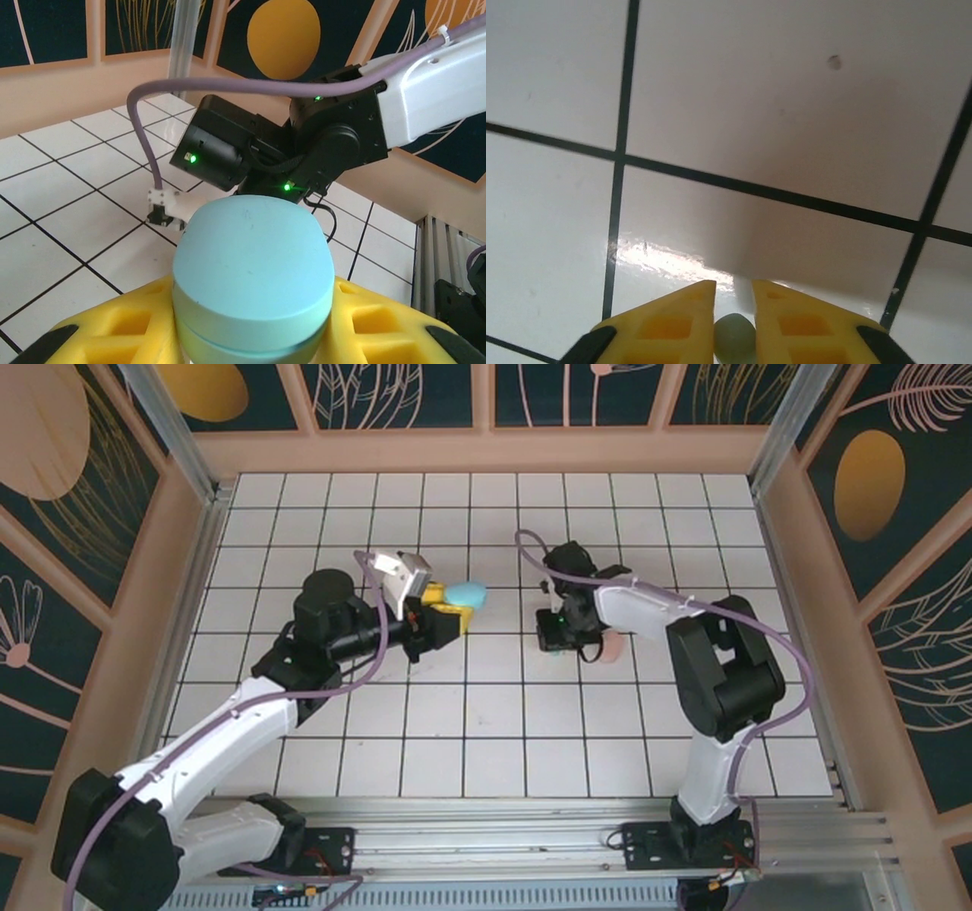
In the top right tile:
Estimate how far pixel <851, 275> lies from the small pale teal earbud seen at <733, 339> in the physical scene. No need to be exact. approximately 4cm
Estimate how far pixel <508, 145> lies from pixel <633, 70> in the physical scene. No need to be exact. approximately 6cm
Estimate how far pixel <921, 211> lies from pixel <577, 151> in the physical scene. No need to be exact. approximately 11cm
Estimate how far pixel <562, 280> lies from pixel <894, 299> in the physical scene. No need to be exact. approximately 12cm
